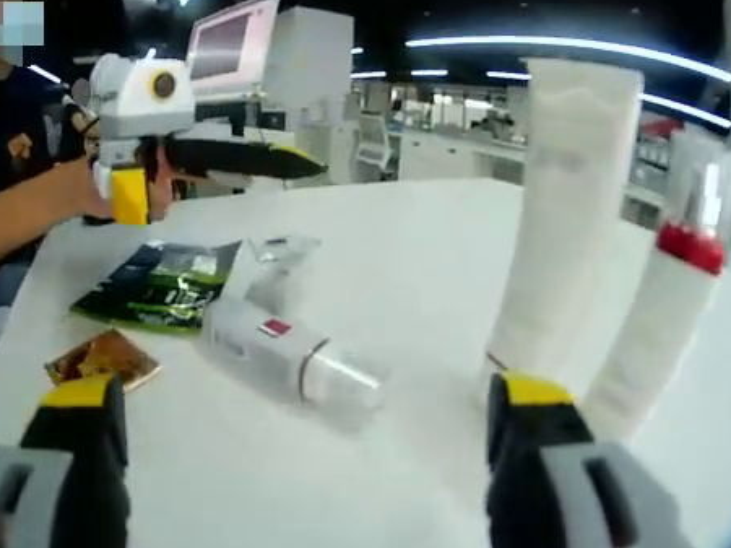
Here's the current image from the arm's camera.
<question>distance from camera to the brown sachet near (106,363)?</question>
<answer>About 16.3 cm</answer>
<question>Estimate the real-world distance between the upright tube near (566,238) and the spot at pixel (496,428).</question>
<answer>About 8.7 cm</answer>
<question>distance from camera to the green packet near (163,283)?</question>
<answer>About 26.0 cm</answer>
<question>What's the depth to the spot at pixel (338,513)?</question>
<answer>About 12.3 cm</answer>
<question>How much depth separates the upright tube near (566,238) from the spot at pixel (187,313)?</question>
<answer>About 9.9 cm</answer>
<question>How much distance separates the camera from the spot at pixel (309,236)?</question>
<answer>About 40.7 cm</answer>
